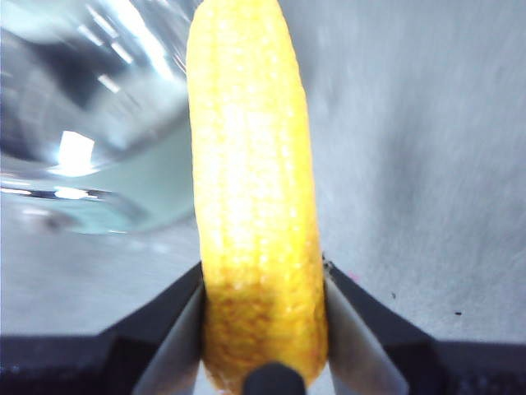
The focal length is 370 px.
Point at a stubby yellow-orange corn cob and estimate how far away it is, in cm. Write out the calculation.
Pixel: (251, 144)
Opposite edges: (195, 198), (313, 191)
Apparent span = √((313 - 195)² + (198 - 191)²) = 118 px
True span ≈ 3.3 cm
Distance = focal length × true span / apparent span = 370 × 3.3 / 118 = 10.3 cm
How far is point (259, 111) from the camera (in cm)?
10.1
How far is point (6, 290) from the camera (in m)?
0.35
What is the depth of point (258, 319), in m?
0.10
